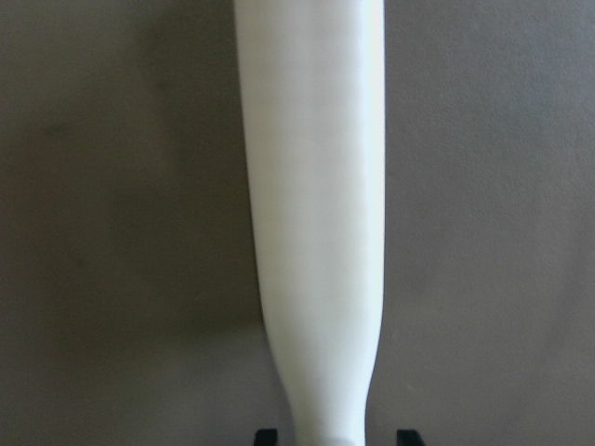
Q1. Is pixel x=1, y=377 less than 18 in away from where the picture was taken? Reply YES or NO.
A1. YES

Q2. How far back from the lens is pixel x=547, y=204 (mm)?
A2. 185 mm

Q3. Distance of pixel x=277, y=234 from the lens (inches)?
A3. 5.2 in

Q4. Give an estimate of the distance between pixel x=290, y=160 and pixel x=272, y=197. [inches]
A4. 0.5 in

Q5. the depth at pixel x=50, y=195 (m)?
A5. 0.183 m

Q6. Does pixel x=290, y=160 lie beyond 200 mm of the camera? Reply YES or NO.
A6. NO

